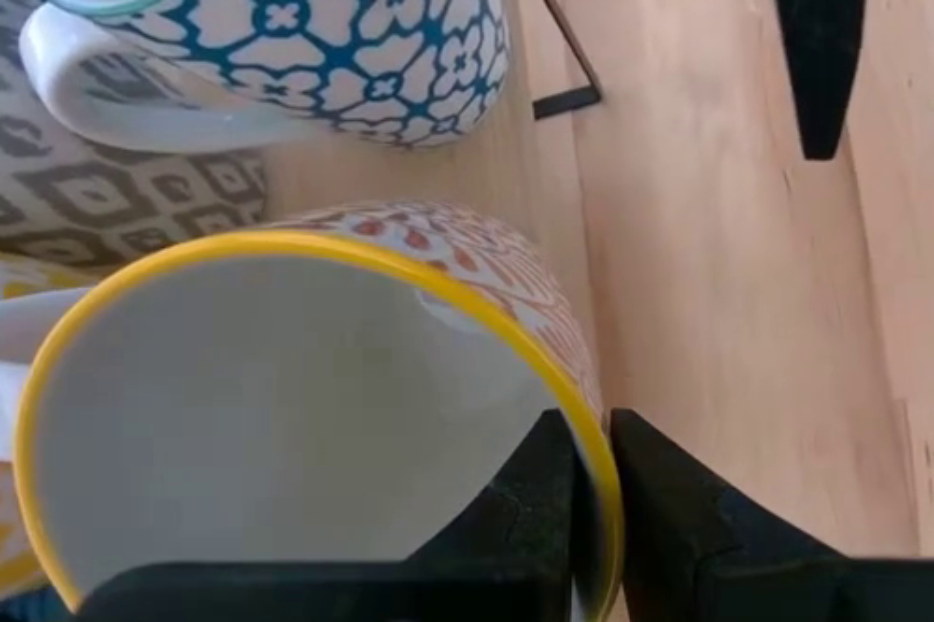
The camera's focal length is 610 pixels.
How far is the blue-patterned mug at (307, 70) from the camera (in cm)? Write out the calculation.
Real span ≈ 12.1 cm
Edge pixels: (28, 70), (505, 70)
Span in the image = 505 − 28 = 477 px
Depth = focal length × real span / span in the image = 610 × 12.1 / 477 = 15.5 cm
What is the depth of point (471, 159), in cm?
20.4
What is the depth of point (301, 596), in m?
0.035
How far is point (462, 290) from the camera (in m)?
0.075
